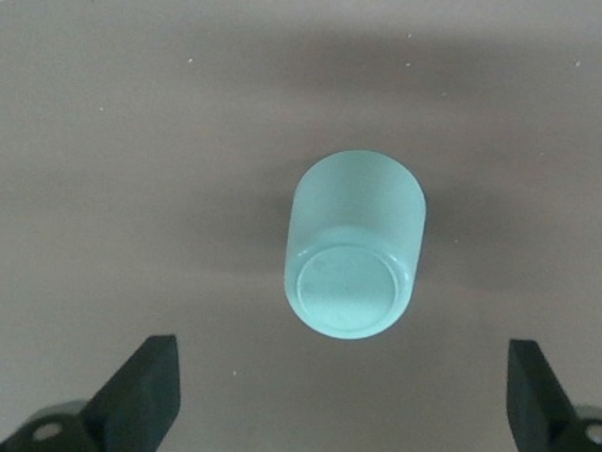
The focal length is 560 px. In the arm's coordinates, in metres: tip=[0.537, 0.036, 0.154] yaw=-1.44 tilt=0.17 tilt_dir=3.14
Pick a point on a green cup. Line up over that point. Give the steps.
Green cup: pixel (352, 247)
Where the gripper would land: (362, 237)
Offset right in the image ~ -0.003 m
Offset up in the image ~ -0.004 m
Image right, in the arm's axes = (cos(yaw), sin(yaw)) = (cos(-1.44), sin(-1.44)) = (0.130, -0.991)
Image up, in the arm's axes = (-sin(yaw), cos(yaw)) = (0.991, 0.130)
Move = offset right * image right + offset up * image up = -0.003 * (0.130, -0.991) + (-0.004) * (0.991, 0.130) = (-0.004, 0.002) m
Goal = tip + move = (0.537, 0.036) + (-0.004, 0.002) = (0.533, 0.038) m
Distance to move = sqrt((-0.004)**2 + 0.002**2) = 0.004 m
Lined up before the move (within 0.02 m)? 0.004 < 0.02, so yes
